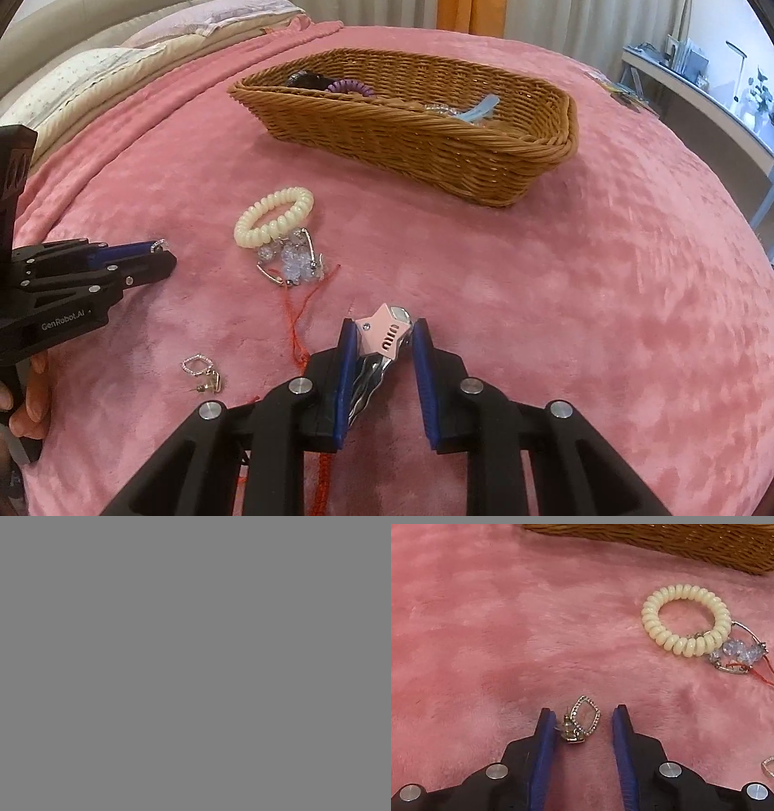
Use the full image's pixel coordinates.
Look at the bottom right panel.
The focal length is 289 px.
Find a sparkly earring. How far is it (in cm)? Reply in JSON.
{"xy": [579, 721], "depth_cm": 11.9}
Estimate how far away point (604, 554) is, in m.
0.206
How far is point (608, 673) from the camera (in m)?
0.138
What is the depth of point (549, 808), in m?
0.094
